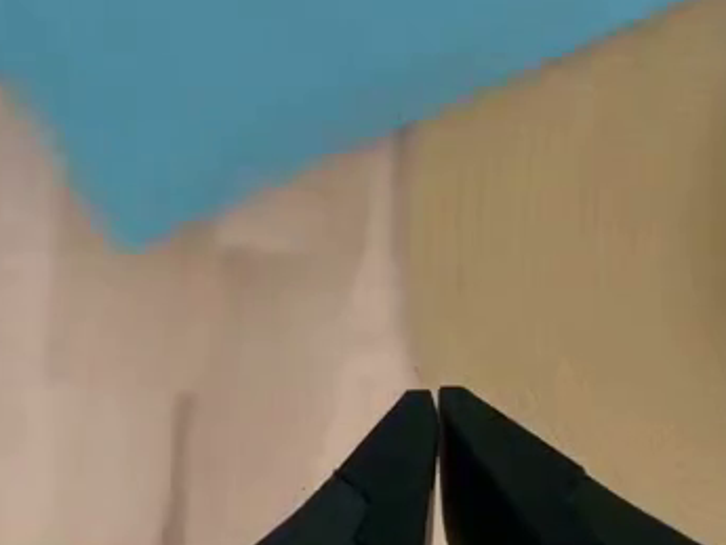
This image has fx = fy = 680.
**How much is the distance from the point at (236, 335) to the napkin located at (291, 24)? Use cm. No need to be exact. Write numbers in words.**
Nine centimetres

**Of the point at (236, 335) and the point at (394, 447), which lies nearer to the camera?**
The point at (394, 447)

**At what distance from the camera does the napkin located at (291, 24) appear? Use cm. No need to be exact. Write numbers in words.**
Nineteen centimetres

